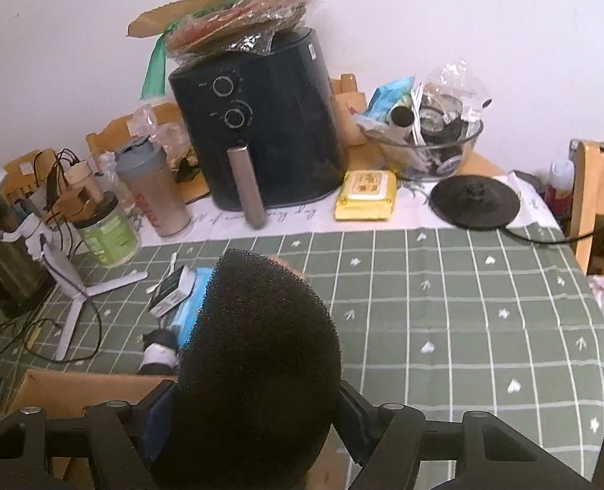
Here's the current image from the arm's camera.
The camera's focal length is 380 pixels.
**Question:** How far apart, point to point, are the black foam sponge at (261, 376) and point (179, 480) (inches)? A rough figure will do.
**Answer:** 2 inches.

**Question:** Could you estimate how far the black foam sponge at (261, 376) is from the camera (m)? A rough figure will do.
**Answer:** 0.11 metres.

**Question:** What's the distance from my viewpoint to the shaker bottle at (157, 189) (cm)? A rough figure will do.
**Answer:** 63 centimetres.

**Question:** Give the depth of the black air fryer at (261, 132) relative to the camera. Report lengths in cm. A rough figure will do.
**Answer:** 59 centimetres.

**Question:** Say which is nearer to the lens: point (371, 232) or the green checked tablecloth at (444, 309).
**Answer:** The green checked tablecloth at (444, 309).

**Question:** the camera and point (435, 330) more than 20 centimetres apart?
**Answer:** Yes.

